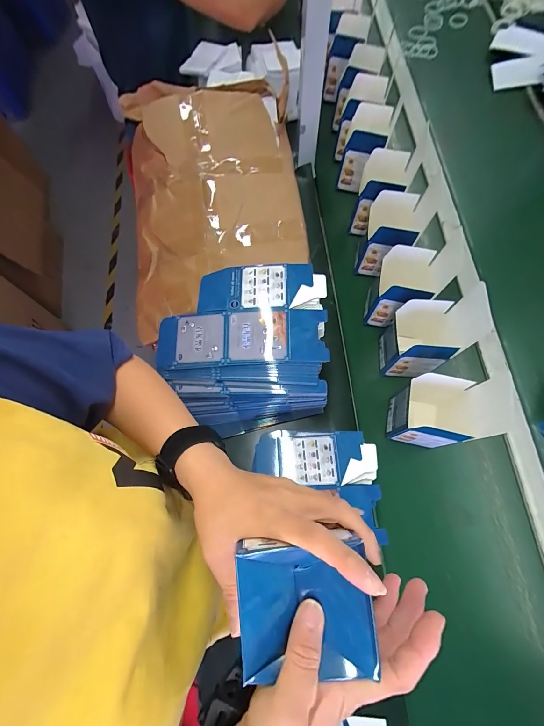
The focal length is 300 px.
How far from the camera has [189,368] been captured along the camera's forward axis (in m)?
0.444

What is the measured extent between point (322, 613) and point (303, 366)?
296mm

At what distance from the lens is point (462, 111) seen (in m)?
0.882

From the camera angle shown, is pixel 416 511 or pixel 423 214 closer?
pixel 416 511

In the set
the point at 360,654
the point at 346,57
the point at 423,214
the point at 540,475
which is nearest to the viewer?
the point at 360,654

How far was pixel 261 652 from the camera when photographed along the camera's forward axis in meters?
0.174

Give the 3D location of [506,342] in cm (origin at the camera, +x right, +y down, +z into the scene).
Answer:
(60.7, -4.0, 84.9)

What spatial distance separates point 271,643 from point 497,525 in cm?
47.8

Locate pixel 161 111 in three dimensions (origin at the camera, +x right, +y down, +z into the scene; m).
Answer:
(-0.216, -0.465, 0.624)

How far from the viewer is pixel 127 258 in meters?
1.557

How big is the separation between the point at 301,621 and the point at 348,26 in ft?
3.477

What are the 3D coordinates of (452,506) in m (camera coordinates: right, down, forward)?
(0.299, 0.246, 0.502)

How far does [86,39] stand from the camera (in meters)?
1.506

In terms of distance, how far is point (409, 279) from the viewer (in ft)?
1.940

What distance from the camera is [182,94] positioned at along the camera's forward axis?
637mm

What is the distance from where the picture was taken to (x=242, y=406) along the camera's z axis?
1.587ft

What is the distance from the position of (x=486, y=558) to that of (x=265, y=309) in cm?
51.6

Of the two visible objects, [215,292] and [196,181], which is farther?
[196,181]

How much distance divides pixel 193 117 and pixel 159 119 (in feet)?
0.211

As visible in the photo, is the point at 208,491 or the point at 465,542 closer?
the point at 208,491

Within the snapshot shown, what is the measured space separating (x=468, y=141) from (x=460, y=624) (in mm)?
1077

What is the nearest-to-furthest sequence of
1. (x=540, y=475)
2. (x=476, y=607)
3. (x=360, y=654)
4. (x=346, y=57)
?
(x=360, y=654)
(x=476, y=607)
(x=540, y=475)
(x=346, y=57)

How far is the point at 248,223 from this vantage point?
23.37 inches
